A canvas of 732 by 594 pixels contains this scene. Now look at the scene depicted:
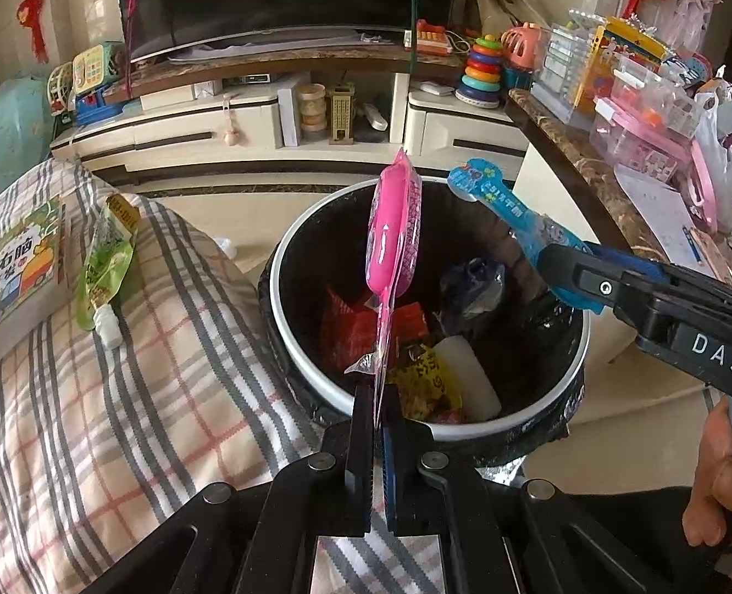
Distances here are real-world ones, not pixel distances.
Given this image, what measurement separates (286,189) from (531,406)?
3.553 feet

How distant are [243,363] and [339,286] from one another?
11.7 centimetres

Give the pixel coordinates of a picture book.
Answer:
(9, 284)

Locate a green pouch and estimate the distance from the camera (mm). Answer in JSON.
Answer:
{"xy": [105, 262], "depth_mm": 200}

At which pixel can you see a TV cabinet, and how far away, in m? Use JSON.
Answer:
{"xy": [272, 114], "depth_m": 0.938}

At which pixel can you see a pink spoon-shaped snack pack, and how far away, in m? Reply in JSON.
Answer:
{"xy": [393, 229], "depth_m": 0.108}

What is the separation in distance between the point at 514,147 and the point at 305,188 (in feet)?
2.307

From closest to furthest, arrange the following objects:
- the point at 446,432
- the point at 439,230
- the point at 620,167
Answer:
the point at 446,432
the point at 439,230
the point at 620,167

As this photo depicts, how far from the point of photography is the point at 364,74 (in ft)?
3.407

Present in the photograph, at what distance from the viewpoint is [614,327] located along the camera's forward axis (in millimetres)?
456

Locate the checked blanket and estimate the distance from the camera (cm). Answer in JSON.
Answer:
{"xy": [96, 427], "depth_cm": 14.6}

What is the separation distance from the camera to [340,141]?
1075 mm

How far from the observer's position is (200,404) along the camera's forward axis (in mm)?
164

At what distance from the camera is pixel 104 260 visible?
0.201 metres

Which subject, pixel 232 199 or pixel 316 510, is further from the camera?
pixel 232 199

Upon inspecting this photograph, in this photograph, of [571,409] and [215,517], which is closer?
[215,517]

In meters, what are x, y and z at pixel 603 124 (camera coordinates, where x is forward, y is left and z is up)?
(0.436, -0.420, 0.314)

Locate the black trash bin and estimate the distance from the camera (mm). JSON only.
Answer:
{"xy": [311, 383], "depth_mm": 154}

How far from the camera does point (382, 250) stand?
4.27 inches

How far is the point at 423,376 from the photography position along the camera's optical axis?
0.245 metres

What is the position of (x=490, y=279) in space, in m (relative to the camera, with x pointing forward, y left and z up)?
(0.263, -0.101, 0.015)

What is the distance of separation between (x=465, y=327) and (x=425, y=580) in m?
0.203

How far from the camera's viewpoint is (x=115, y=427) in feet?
0.486
